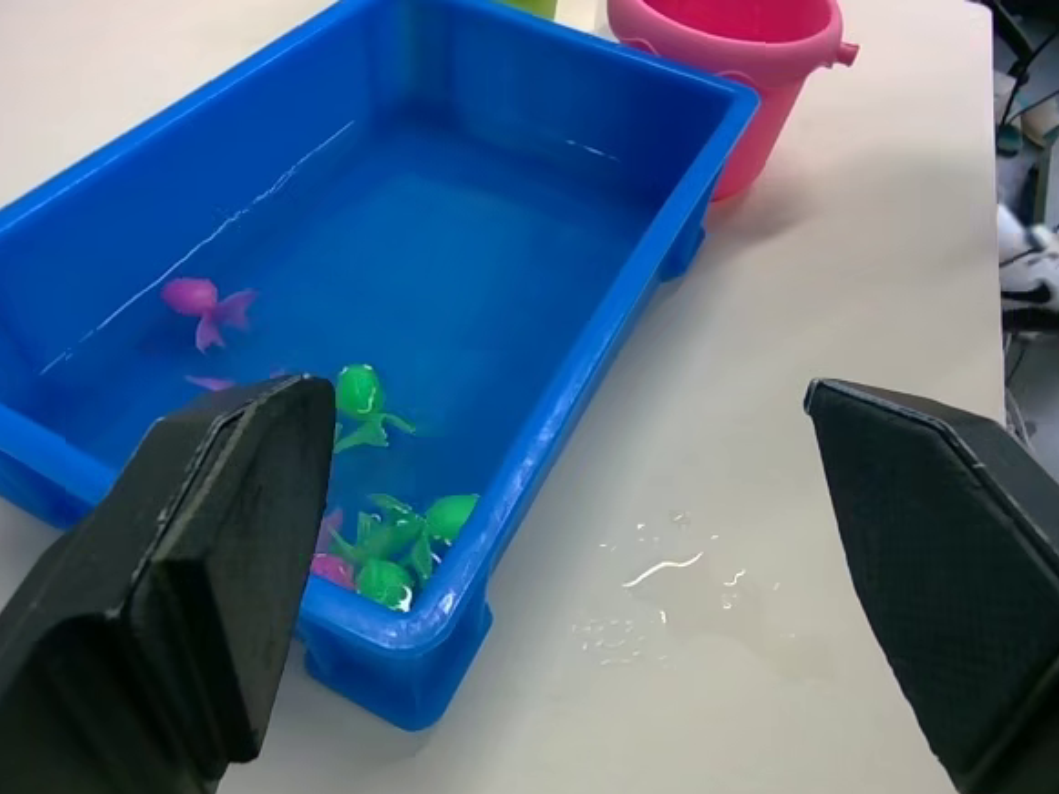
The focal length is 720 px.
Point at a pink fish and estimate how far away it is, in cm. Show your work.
Location: (190, 295)
Edge pixels: (172, 308), (247, 325)
Size in pixels = sqrt((247 - 172)^2 + (325 - 308)^2) = 77 px
Actual size: about 2.9 cm
Distance from the camera = focal length * actual size / size in pixels = 720 * 2.9 / 77 = 27.1 cm
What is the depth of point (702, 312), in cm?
35.3
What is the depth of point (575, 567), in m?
0.27
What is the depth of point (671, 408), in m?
0.32
